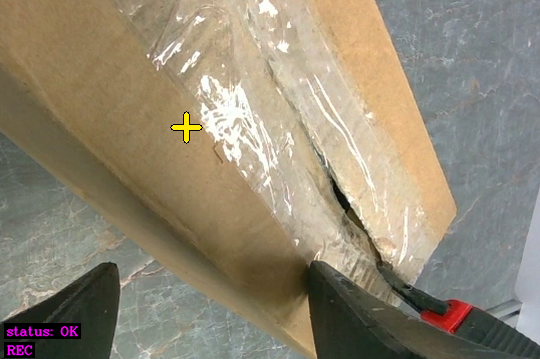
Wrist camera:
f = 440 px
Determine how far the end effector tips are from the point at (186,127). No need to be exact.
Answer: The point at (186,127) lies roughly 60 mm from the fingertips.
